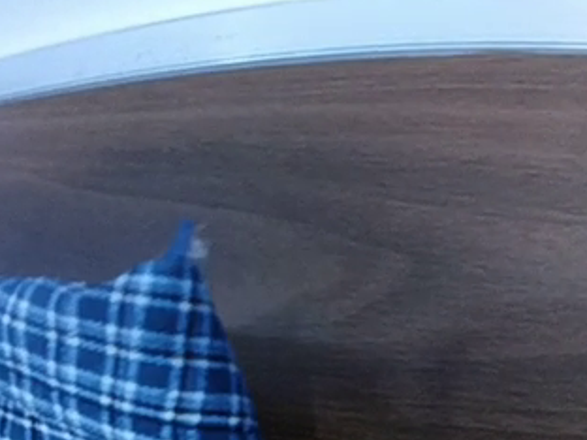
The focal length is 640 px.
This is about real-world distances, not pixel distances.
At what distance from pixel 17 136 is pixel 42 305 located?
0.12m

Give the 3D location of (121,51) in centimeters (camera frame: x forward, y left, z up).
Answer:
(19.4, 5.4, 5.4)

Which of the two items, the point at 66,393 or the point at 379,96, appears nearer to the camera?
the point at 66,393

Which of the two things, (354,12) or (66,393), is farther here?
(354,12)

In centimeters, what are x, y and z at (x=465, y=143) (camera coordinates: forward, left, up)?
(12.6, -3.5, 1.6)

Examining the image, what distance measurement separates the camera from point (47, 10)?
0.21 metres

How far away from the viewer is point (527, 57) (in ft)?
0.42

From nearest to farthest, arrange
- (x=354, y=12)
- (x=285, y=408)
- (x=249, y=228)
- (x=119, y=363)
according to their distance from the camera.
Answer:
(x=119, y=363), (x=285, y=408), (x=249, y=228), (x=354, y=12)

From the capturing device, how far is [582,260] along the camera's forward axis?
0.11 meters

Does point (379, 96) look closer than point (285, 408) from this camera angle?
No

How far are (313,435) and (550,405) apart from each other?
0.144 ft

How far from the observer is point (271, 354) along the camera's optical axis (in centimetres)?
12.4

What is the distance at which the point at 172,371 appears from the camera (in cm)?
8.7

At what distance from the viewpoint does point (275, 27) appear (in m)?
0.17

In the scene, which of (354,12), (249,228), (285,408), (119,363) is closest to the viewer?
(119,363)

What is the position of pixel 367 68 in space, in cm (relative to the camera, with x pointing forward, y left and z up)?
(14.4, -1.7, 3.5)

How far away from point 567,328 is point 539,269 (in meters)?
0.01

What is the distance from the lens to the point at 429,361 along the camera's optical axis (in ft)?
0.36

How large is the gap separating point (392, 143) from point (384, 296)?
0.03 m

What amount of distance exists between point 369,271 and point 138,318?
0.05 meters

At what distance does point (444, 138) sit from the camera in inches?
5.07

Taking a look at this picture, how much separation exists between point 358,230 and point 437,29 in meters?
0.06

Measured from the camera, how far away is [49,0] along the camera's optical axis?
8.11 inches
